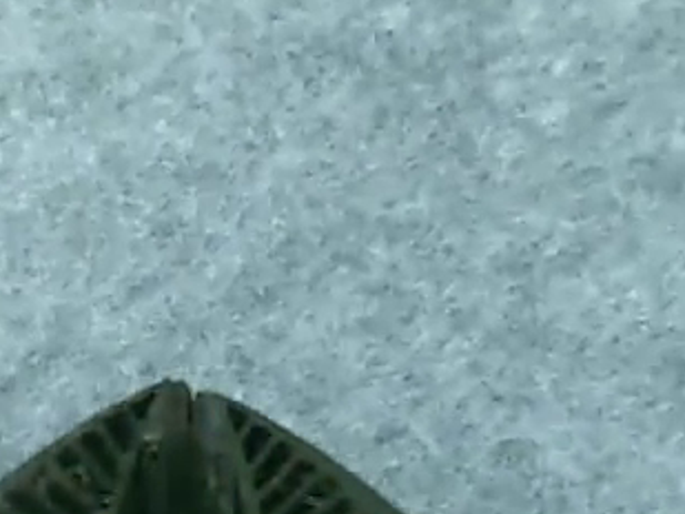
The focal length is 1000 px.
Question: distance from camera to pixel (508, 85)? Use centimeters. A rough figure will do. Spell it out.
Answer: sixteen centimetres

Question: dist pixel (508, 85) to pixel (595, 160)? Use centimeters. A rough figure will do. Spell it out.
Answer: two centimetres

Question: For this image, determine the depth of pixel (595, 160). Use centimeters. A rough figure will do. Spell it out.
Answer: sixteen centimetres

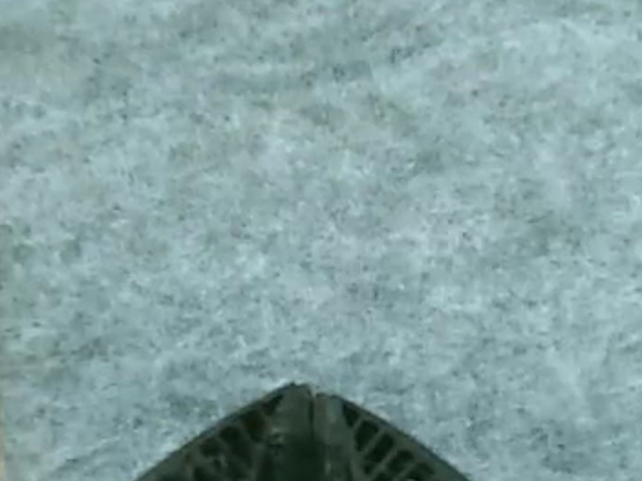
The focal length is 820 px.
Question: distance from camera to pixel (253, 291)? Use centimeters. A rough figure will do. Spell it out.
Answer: fifteen centimetres

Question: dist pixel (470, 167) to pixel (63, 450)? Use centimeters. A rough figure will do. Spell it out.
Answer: nine centimetres

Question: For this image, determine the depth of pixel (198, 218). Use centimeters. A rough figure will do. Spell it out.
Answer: fifteen centimetres

